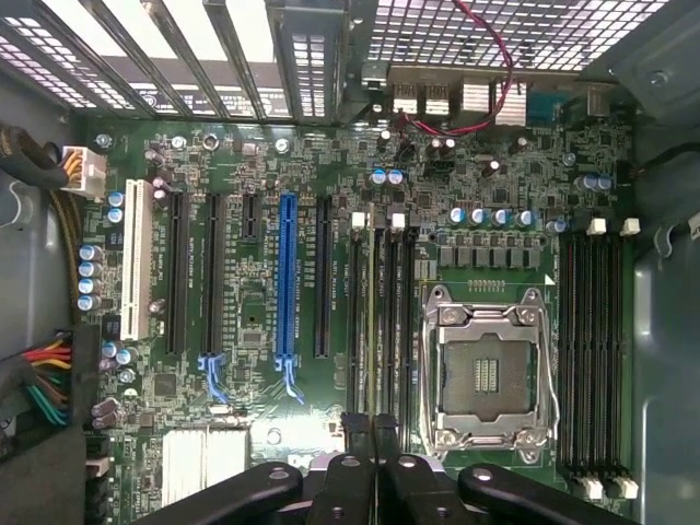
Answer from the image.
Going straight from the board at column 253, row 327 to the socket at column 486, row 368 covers 0.135 m.
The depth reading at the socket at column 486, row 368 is 0.247 m.
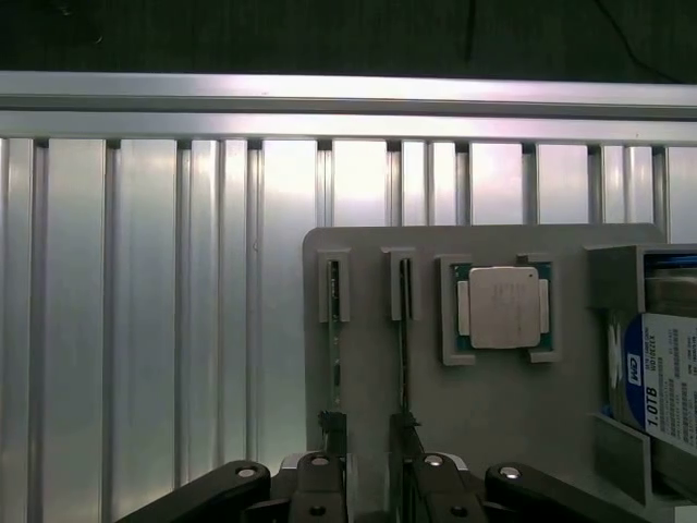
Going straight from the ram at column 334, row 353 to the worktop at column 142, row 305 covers 0.112 m.
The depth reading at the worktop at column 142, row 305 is 0.238 m.
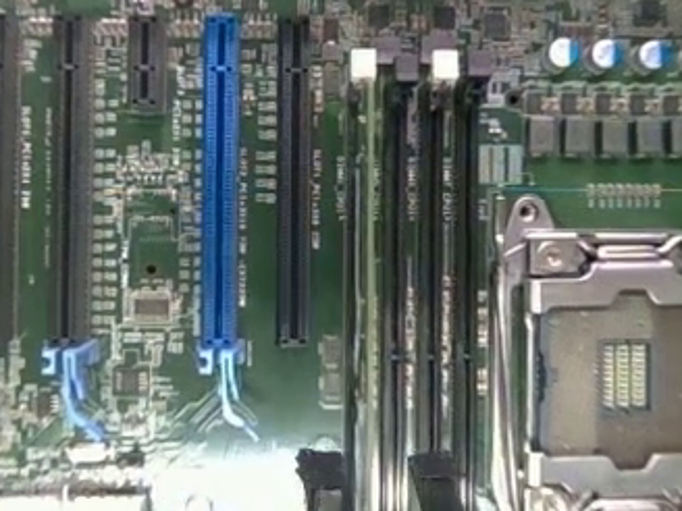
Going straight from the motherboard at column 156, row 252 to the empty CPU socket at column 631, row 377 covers 0.140 m.
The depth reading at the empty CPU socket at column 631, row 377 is 0.239 m.
